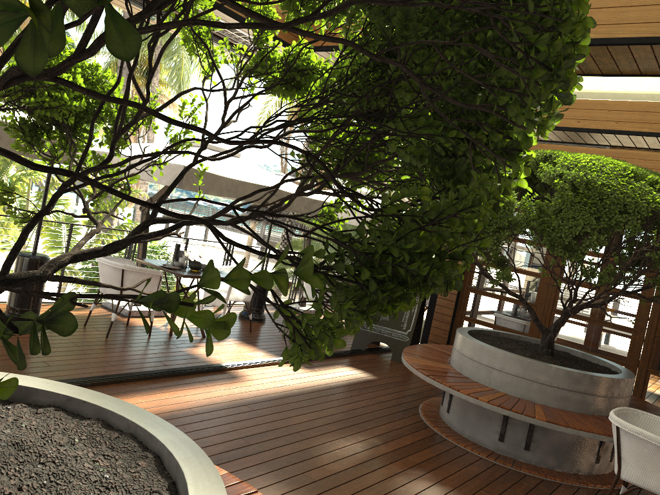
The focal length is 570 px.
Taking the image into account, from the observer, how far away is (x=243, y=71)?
2.13 meters

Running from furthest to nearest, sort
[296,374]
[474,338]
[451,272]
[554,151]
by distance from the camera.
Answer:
[296,374]
[474,338]
[554,151]
[451,272]

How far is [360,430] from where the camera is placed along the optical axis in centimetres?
472

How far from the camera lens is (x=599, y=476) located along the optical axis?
474 cm

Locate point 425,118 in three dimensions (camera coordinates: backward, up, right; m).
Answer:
(-1.16, 0.24, 0.19)

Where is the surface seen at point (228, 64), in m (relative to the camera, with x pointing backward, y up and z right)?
(-2.29, 0.69, -0.41)

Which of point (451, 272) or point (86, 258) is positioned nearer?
point (451, 272)

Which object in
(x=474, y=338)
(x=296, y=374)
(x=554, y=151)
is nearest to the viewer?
(x=554, y=151)

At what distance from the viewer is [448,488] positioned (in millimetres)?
3955

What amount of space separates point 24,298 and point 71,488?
473 centimetres

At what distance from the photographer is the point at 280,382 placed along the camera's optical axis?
220 inches

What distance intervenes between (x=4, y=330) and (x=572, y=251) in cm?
427

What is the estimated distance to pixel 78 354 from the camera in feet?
17.0

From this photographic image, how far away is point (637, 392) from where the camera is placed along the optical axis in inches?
292

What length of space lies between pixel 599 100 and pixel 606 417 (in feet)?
9.41

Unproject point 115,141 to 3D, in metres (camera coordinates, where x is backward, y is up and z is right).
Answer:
(-1.58, 0.26, -0.59)

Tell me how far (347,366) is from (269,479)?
3287 millimetres

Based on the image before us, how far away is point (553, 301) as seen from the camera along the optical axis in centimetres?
814

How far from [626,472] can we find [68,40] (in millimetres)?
3965

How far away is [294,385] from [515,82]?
4981 mm

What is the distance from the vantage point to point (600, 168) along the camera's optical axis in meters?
4.46

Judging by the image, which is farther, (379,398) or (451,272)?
(379,398)

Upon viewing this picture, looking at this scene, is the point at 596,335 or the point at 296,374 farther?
the point at 596,335
